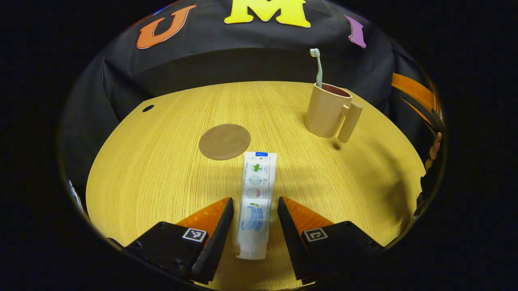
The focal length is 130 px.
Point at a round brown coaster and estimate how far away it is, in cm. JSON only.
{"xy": [224, 141], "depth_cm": 22.4}
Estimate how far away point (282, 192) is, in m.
0.159
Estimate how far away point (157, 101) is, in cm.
39.5
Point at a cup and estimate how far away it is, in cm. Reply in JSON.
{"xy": [325, 115], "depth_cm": 19.2}
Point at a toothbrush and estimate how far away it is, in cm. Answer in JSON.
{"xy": [319, 79], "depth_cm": 17.7}
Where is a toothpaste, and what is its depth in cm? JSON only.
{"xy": [257, 202], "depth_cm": 13.2}
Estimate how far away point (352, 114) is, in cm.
15.1
